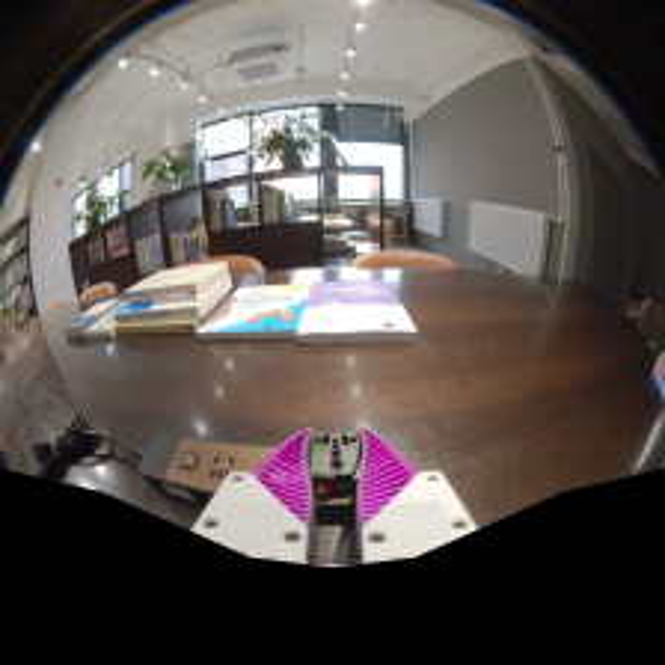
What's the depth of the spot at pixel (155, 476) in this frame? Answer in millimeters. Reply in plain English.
The spot at pixel (155, 476) appears at a camera distance of 159 millimeters.

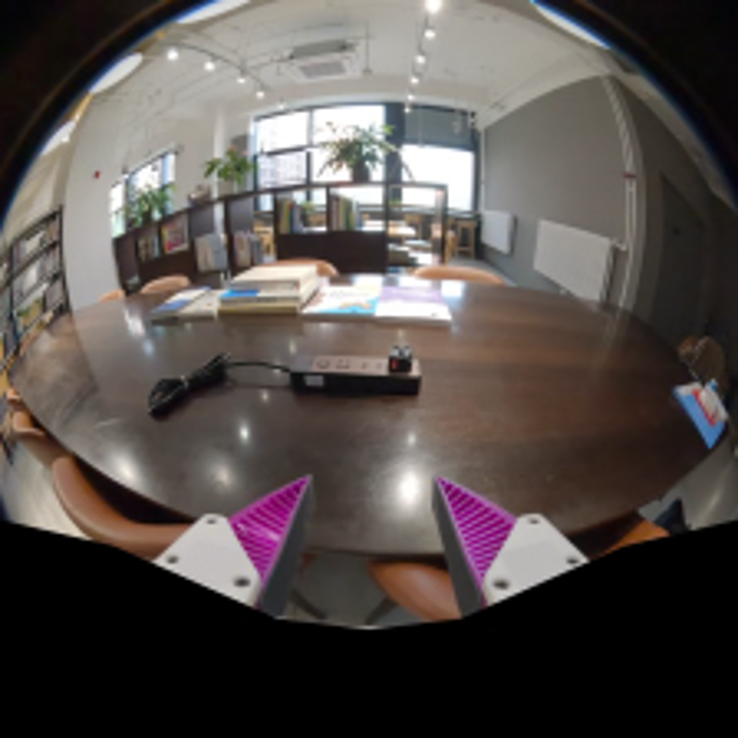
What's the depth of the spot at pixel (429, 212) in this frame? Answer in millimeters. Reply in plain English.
The spot at pixel (429, 212) appears at a camera distance of 5003 millimeters.

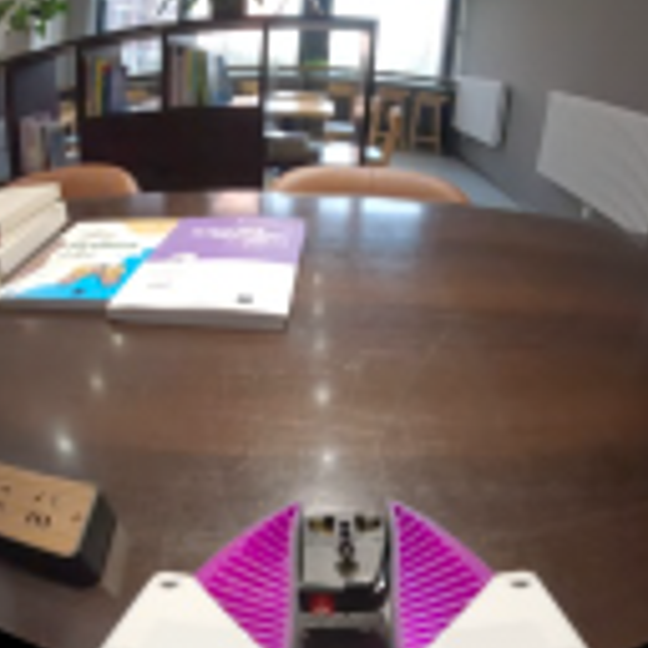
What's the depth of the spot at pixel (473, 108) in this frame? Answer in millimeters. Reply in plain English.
The spot at pixel (473, 108) appears at a camera distance of 4528 millimeters.

